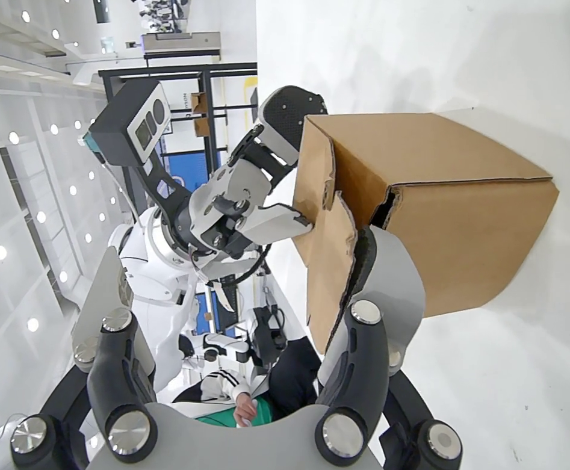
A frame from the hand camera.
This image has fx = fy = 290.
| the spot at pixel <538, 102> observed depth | 13.0 centimetres |
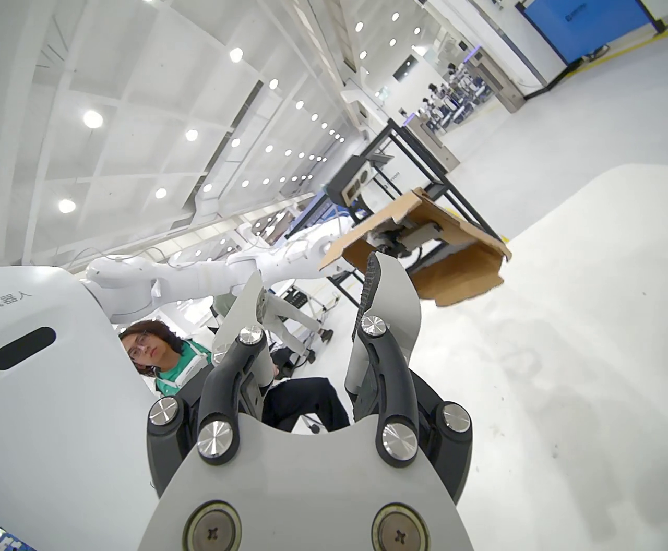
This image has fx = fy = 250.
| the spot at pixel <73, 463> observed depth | 25.2 centimetres |
